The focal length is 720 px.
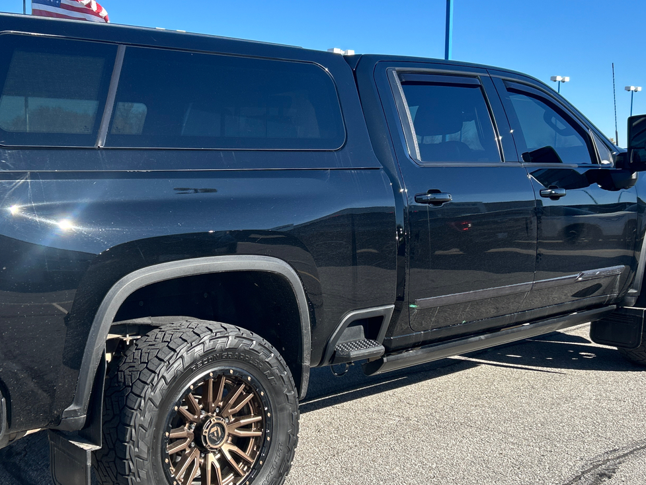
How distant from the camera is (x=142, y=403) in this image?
254 centimetres

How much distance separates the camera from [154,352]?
263cm

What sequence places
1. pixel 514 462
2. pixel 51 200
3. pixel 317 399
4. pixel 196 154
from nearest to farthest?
pixel 51 200, pixel 196 154, pixel 514 462, pixel 317 399

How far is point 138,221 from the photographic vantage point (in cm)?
259

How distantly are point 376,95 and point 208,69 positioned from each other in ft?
3.27

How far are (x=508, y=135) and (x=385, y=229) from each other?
4.31 feet

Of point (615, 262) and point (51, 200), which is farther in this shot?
point (615, 262)

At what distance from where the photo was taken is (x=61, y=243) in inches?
94.5

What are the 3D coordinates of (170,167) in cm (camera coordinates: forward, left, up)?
(276, 59, 29)

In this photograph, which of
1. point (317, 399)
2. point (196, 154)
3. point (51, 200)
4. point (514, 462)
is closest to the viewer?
point (51, 200)

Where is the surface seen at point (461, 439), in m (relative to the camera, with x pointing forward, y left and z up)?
(4.01, -0.75, -1.08)

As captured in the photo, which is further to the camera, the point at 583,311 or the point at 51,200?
the point at 583,311

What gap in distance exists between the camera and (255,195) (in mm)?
2984

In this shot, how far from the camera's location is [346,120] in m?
3.54

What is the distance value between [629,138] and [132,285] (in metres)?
3.40

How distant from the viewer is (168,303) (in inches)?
124

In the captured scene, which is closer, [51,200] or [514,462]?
[51,200]

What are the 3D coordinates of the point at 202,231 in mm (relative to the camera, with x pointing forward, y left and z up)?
(2766, 467, 41)

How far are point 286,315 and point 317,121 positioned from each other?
934 millimetres

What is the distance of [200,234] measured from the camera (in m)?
2.76

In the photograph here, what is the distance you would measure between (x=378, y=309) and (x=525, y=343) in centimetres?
319

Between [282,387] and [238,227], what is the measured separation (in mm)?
692

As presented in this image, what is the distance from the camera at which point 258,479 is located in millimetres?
2934
